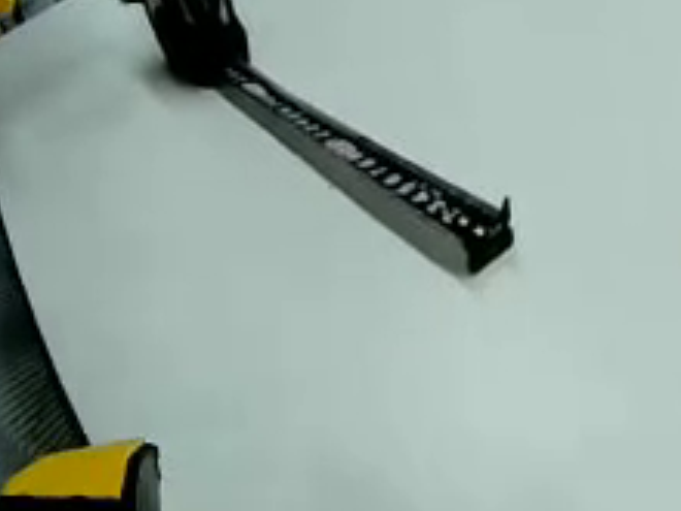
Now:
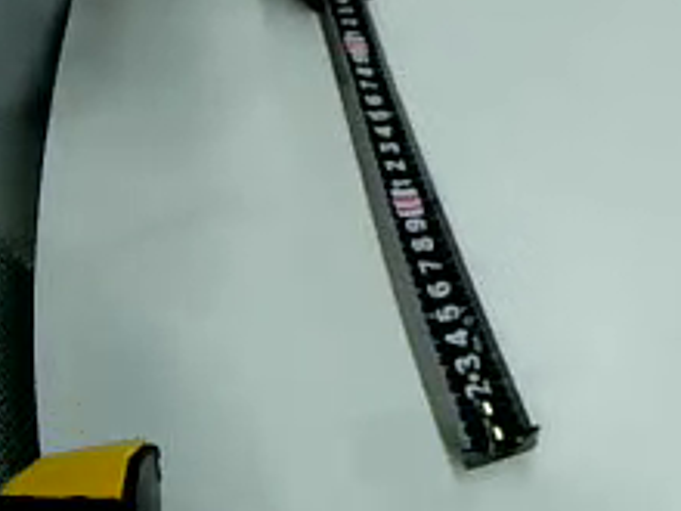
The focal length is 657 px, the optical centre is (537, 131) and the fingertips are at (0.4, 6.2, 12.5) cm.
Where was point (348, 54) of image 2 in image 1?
[252, 96]
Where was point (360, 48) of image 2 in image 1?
[259, 91]
